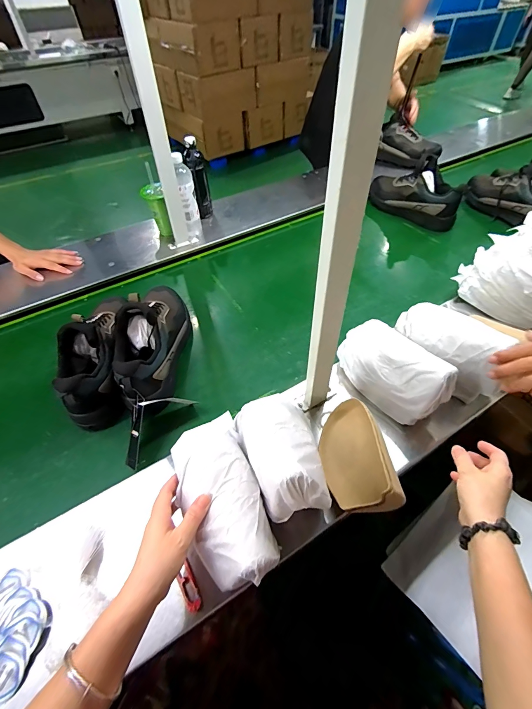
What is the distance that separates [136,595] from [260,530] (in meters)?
0.139

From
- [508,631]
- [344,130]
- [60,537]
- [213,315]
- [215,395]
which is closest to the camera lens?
[344,130]

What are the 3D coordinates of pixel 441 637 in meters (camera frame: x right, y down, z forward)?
(0.321, 0.516, 0.591)

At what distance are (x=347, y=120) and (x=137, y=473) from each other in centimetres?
56.5

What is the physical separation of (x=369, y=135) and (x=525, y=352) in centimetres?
38.4

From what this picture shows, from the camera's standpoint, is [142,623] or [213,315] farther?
[213,315]

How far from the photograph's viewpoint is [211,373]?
70.6cm

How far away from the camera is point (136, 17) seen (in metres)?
0.607

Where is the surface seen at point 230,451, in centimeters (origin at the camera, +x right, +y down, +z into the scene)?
(-4.8, 13.1, 43.8)

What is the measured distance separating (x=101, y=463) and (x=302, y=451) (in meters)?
0.388

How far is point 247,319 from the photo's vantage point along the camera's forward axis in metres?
0.806

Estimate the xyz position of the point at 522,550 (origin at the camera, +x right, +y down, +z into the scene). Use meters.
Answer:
(0.524, 0.400, 0.661)

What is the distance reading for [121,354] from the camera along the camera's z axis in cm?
62.6

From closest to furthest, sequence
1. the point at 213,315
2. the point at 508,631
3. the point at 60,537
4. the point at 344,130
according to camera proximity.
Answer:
the point at 344,130
the point at 508,631
the point at 60,537
the point at 213,315

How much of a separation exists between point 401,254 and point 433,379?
579 mm

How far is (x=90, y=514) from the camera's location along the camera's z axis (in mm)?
508

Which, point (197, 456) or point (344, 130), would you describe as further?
point (197, 456)

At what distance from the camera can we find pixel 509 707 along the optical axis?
0.923 feet

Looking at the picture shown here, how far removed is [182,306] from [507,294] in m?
0.728

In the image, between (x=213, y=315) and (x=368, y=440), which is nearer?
(x=368, y=440)

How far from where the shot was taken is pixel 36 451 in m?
0.605

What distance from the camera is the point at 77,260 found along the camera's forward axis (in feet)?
3.029

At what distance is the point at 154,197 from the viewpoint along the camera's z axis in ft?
2.948
